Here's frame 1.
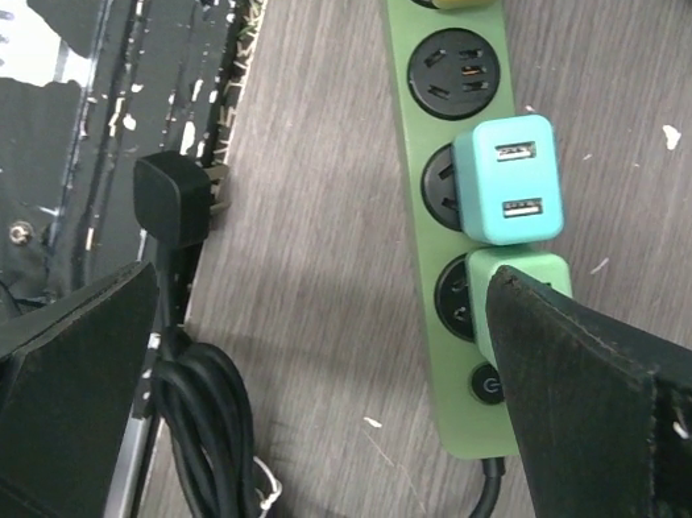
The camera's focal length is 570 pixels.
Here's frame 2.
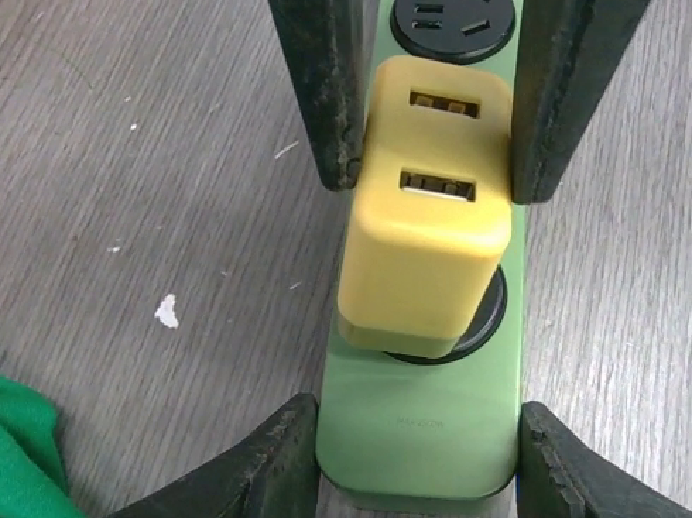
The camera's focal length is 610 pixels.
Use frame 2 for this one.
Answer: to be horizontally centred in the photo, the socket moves left.
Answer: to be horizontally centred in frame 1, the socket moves left.
